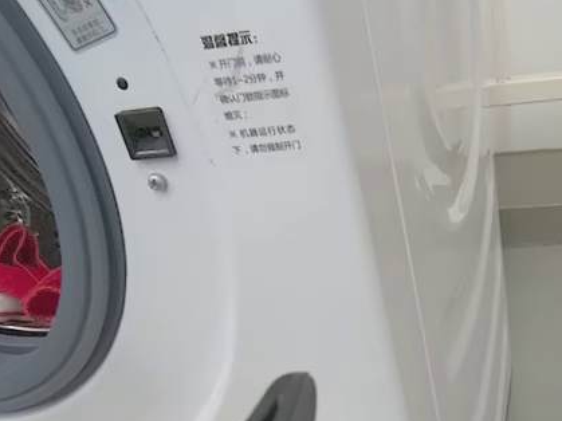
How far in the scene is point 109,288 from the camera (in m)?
0.385

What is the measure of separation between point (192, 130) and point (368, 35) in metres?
0.089

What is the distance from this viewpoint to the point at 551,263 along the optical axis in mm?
1074

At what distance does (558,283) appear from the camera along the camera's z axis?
1011 mm

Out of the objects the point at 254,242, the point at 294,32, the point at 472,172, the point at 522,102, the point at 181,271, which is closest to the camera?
the point at 294,32

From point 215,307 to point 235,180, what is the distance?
3.38 inches

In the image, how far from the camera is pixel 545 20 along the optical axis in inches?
47.69

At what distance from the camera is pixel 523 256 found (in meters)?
1.125

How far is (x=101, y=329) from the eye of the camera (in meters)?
0.398

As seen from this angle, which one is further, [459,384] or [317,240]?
[459,384]

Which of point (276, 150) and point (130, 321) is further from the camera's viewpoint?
point (130, 321)

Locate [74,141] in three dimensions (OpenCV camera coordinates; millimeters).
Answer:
(-95, -30, 347)

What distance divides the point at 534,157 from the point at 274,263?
114.1cm

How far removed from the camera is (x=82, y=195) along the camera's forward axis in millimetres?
358

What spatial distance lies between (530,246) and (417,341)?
88.2cm

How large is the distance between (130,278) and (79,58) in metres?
0.113

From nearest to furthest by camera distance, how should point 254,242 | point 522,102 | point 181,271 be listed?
point 254,242
point 181,271
point 522,102

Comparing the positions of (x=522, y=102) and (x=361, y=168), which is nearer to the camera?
(x=361, y=168)

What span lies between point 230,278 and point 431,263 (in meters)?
0.133

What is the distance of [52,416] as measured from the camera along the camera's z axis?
0.456m

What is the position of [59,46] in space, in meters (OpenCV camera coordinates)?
(-0.093, -0.069, 0.330)

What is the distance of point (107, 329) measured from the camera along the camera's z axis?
40.1 cm

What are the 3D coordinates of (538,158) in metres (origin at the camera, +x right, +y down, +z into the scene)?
(0.522, -0.113, 1.316)
